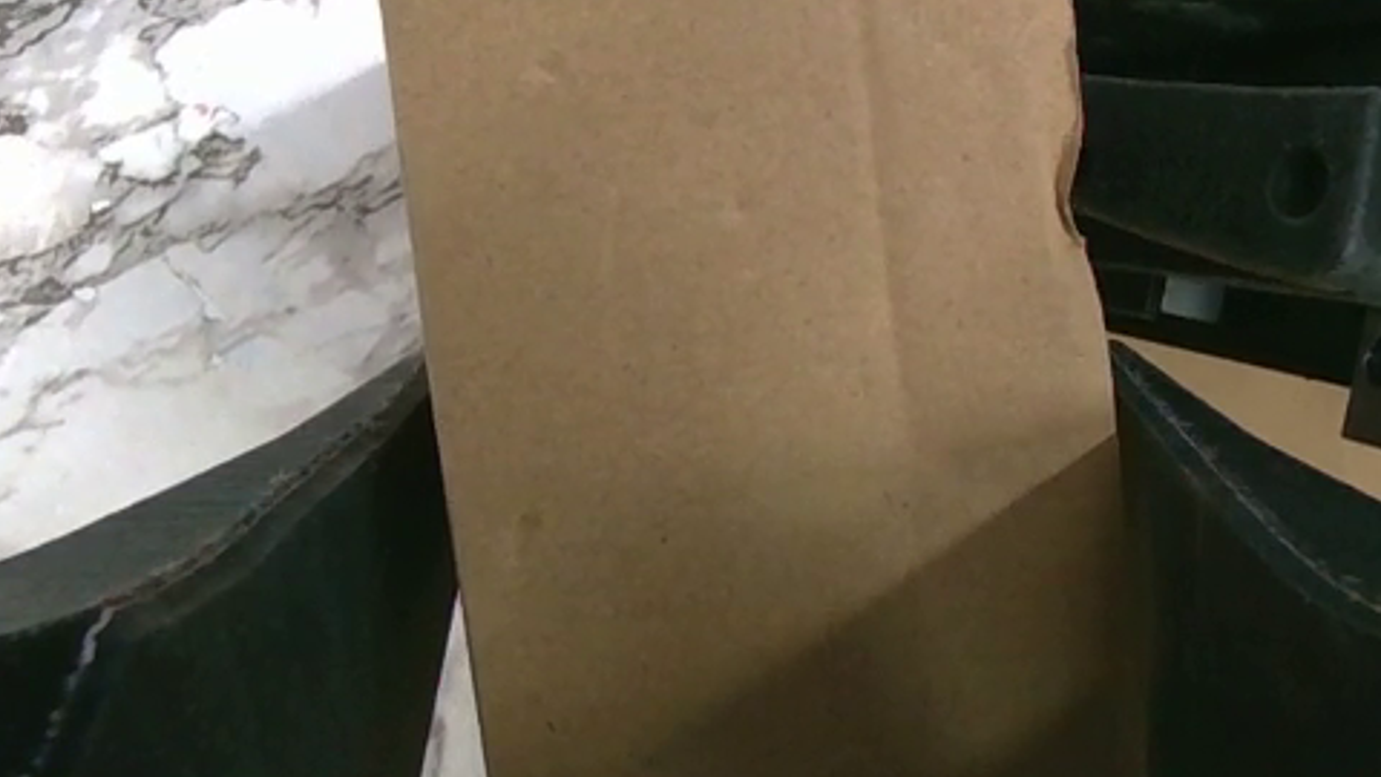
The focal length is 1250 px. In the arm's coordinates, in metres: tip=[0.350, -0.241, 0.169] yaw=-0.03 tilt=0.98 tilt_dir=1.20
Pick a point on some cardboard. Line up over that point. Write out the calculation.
Cardboard: at (729, 12)
Spot straight below the gripper: (785, 365)
Error right in the image ≈ -0.022 m
Error up in the image ≈ 0.034 m
Image right, in the arm's axes = (cos(yaw), sin(yaw)) = (cos(-0.03), sin(-0.03)) = (1.000, -0.030)
Image up, in the arm's axes = (-sin(yaw), cos(yaw)) = (0.030, 1.000)
Move = error right × image right + error up × image up = -0.022 × (1.000, -0.030) + 0.034 × (0.030, 1.000) = (-0.021, 0.035) m
Goal = tip + move = (0.350, -0.241) + (-0.021, 0.035) = (0.329, -0.206) m
Distance to move = √((-0.021)² + 0.035²) = 0.041 m
Already lined up (within 0.02 m)? 0.041 ≥ 0.02, so no
